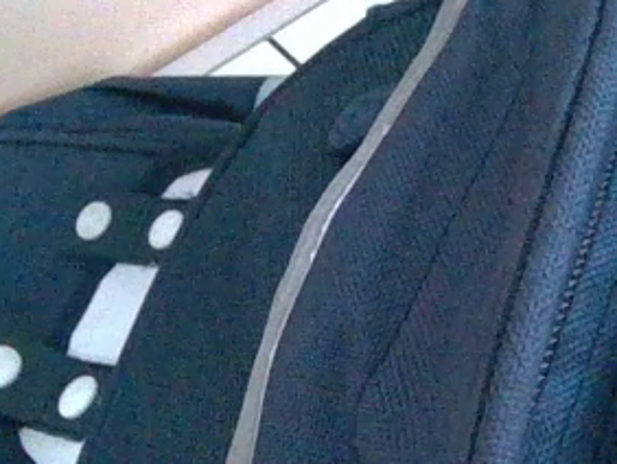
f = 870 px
**Work out how much farther the spot at pixel [145, 20] lies from the camera than the spot at pixel [495, 384] does. Report lengths in cm. Return JSON.**
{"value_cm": 38.8}

**Could you figure out which of the spot at pixel [583, 239] and the spot at pixel [364, 213] is farther away? Return JSON.**
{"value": "spot at pixel [364, 213]"}

**How far is the spot at pixel [541, 49] from me, looking through this camera in cm? Return JSON.**
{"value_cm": 12.4}

**What's the straight distance from the spot at pixel [600, 392] over to the spot at pixel [20, 403] in cm? Return JSON.**
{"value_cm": 26.8}

**Could you check which is nearer to the camera, the spot at pixel [20, 403] or the spot at pixel [600, 392]? Return JSON.**
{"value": "spot at pixel [600, 392]"}

